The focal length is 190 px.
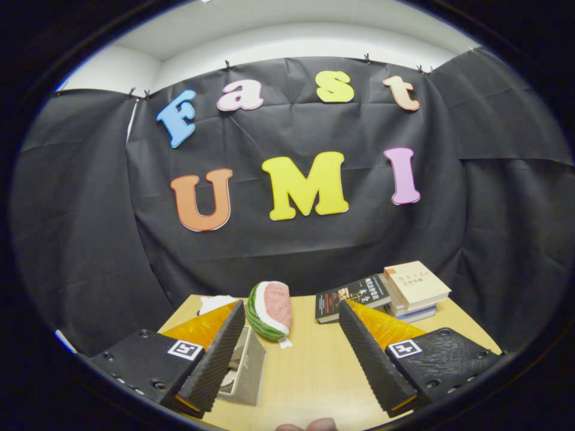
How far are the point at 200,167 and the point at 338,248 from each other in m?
0.792

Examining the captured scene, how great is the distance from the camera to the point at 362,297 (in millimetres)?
569

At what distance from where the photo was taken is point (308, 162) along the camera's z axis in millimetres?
815

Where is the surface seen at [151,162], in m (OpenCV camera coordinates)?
(-0.785, -0.349, 0.858)

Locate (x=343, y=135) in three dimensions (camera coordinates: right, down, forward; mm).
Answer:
(250, -420, 784)

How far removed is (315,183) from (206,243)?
0.610 meters

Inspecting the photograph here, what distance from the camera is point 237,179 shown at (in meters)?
0.849

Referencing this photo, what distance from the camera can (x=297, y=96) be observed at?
76.8 cm

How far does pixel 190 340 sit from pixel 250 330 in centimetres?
41.2

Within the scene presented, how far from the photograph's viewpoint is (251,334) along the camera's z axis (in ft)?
1.276

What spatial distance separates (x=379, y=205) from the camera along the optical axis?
0.808 meters

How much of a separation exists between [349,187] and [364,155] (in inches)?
7.50

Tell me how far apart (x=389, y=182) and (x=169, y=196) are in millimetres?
1103

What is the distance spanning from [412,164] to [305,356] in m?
1.008

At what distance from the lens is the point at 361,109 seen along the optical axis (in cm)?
75.4

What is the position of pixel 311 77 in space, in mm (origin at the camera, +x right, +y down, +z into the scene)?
(111, -826, 743)

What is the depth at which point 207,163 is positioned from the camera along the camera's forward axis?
2.801 ft

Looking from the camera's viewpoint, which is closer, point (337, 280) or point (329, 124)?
point (329, 124)

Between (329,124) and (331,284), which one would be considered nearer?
(329,124)

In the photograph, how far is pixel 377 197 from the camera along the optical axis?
805 millimetres
